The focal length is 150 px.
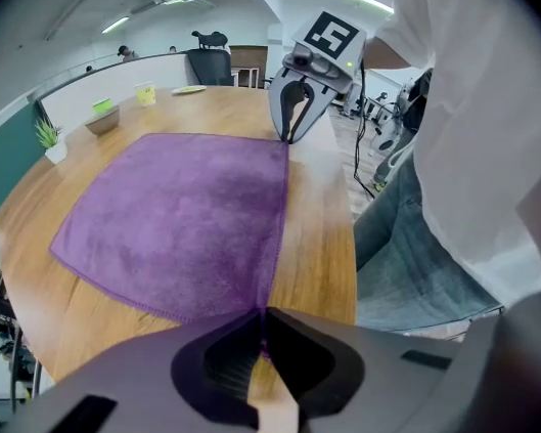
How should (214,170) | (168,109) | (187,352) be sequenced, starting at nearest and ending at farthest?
(187,352) < (214,170) < (168,109)

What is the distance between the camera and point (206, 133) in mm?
265

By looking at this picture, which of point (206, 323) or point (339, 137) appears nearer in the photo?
point (206, 323)

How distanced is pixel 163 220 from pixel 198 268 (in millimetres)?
68

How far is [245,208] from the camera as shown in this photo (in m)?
0.163

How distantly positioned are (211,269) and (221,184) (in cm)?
10.5

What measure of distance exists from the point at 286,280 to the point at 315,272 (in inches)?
1.13

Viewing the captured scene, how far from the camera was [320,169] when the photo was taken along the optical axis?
0.779 ft

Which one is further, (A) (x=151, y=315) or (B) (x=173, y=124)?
(B) (x=173, y=124)

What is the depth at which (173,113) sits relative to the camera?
1.112 feet

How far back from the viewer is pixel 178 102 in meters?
0.407

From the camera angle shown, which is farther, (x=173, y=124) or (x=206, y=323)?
(x=173, y=124)

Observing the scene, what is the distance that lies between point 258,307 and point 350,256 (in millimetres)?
106

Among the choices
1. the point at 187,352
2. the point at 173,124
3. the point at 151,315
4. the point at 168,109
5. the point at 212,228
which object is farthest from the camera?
the point at 168,109

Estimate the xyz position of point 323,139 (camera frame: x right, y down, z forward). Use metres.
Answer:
(0.118, -0.172, 0.321)

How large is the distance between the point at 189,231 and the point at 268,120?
33.3cm

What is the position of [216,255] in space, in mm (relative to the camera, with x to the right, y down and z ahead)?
(-47, 33, 125)

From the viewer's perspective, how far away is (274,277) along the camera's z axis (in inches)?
4.82

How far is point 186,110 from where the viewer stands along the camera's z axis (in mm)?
356

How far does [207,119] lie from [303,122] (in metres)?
0.233

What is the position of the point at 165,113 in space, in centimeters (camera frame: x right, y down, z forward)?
(-28.8, -30.0, 34.1)

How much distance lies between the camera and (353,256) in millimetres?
148

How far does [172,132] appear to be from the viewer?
10.29 inches
